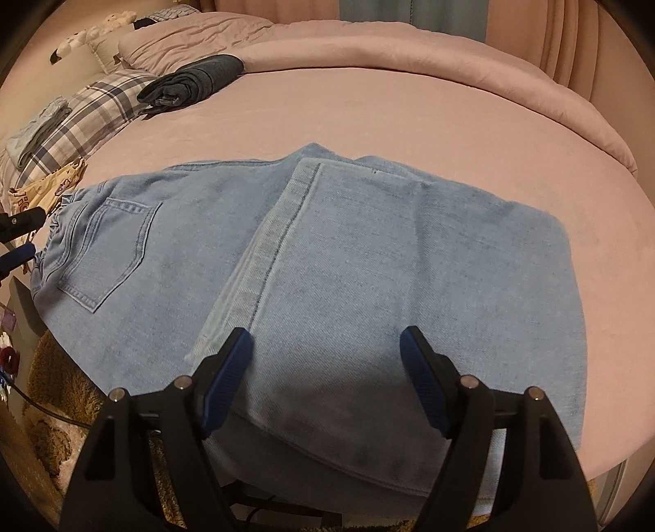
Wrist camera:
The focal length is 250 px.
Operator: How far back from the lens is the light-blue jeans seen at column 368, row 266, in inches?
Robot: Close to 5in.
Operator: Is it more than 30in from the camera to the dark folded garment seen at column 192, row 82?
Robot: no
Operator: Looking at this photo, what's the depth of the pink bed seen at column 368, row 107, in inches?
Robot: Looks like 11in.
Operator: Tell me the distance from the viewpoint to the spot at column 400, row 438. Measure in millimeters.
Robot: 82mm from the camera.
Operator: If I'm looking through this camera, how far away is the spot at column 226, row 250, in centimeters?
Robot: Its depth is about 14cm.
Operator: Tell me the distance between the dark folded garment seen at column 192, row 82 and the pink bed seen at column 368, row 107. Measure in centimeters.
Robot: ~40cm
